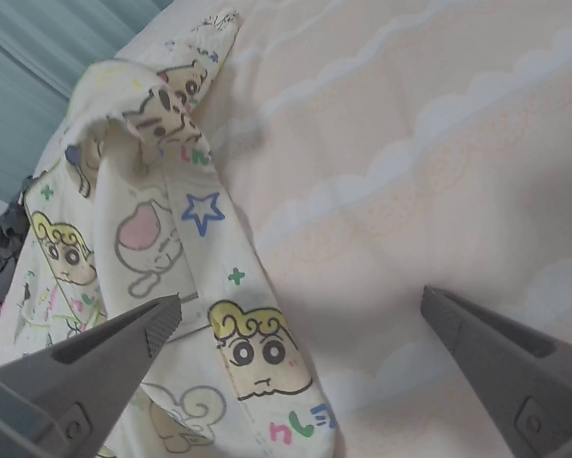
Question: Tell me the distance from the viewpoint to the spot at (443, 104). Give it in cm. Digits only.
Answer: 9.3

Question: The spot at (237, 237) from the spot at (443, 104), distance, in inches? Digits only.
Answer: 4.5

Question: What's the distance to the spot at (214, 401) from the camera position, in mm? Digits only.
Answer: 97

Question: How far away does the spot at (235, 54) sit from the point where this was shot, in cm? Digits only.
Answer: 19.1

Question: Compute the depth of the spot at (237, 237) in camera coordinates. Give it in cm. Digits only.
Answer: 12.9

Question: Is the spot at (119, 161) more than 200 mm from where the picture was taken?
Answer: Nope

